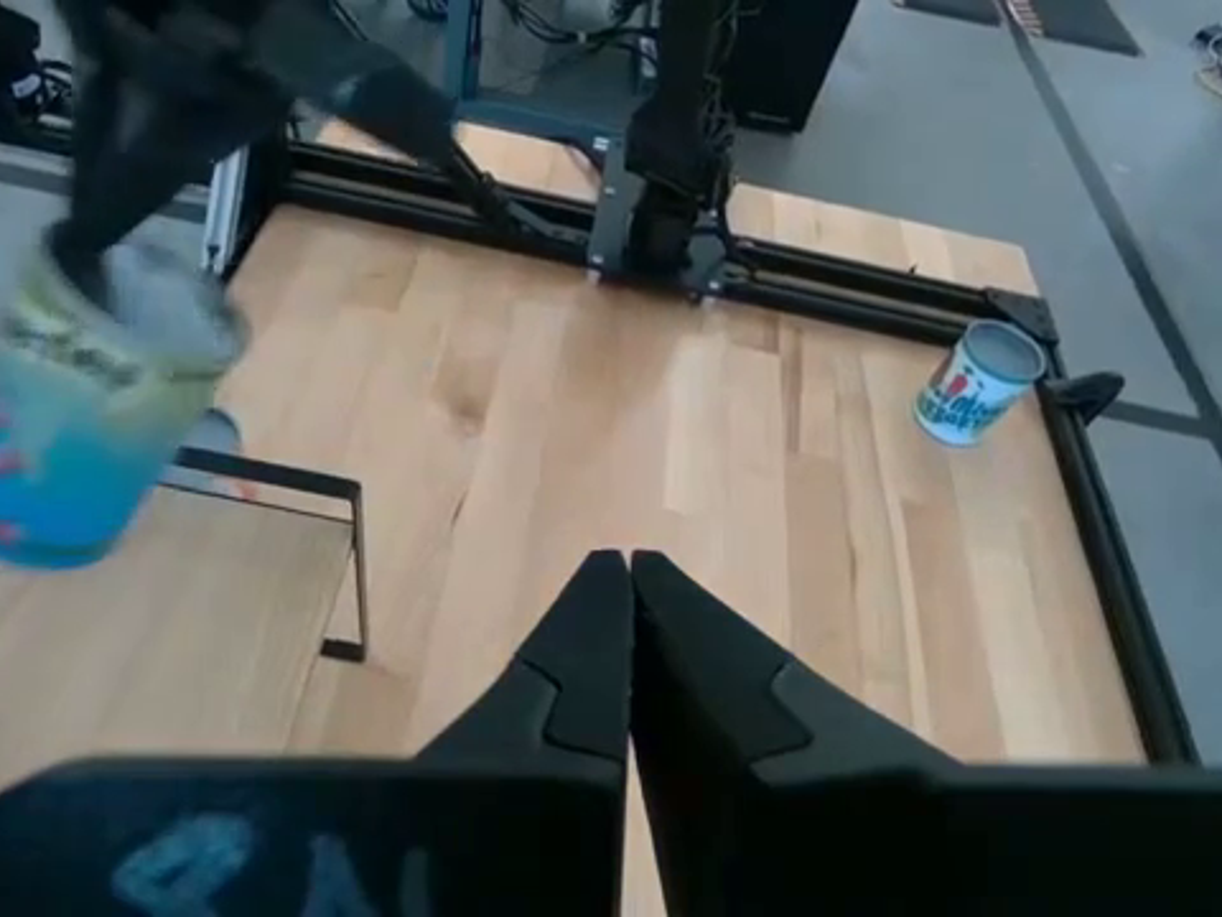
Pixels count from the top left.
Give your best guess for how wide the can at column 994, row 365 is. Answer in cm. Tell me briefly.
5.8 centimeters wide.
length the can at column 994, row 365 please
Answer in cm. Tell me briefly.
Estimated 10.5 centimeters.
